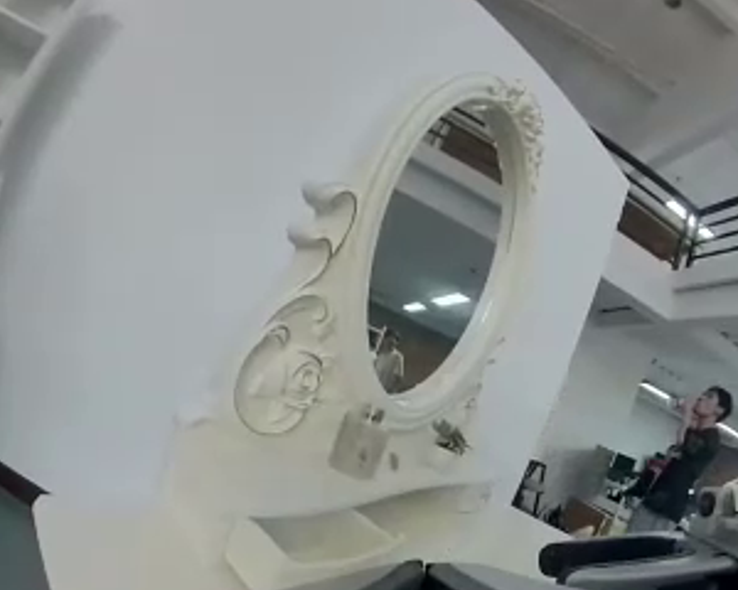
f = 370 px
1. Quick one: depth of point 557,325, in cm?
approximately 108.6 centimetres
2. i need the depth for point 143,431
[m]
approximately 0.344 metres
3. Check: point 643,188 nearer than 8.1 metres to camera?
yes
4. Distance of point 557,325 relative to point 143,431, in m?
approximately 1.117 metres
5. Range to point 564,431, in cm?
approximately 357.4 centimetres
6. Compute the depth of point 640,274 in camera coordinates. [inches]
approximately 117.5 inches
